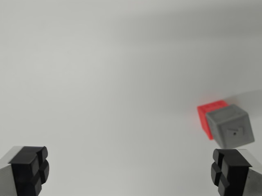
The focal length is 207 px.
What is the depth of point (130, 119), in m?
0.46
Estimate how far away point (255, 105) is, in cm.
44.4
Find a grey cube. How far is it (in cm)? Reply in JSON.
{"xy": [231, 127], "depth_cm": 34.7}
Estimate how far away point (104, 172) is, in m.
0.51
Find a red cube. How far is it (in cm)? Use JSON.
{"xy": [203, 115], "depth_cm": 40.6}
